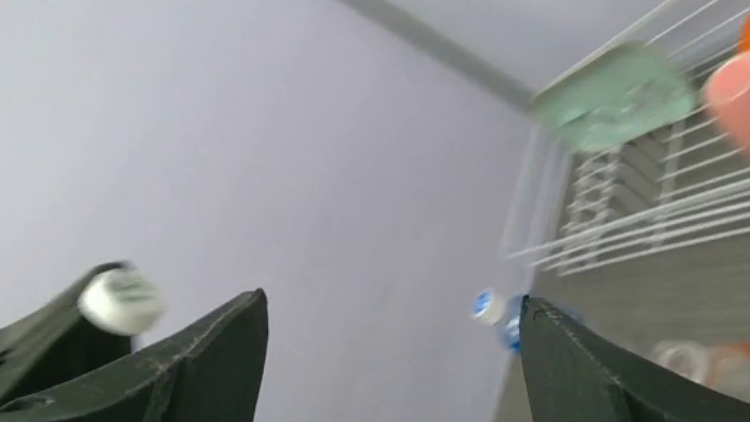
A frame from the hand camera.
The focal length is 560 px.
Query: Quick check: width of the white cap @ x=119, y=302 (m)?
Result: That'd be about 0.03 meters.
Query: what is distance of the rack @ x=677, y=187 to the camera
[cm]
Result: That's 68 centimeters.
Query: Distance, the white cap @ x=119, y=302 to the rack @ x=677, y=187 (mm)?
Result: Estimated: 641 millimeters.
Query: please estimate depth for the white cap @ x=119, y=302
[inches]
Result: Estimated at 9 inches.
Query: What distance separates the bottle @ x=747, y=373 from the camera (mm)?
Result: The bottle @ x=747, y=373 sits about 364 millimeters away.
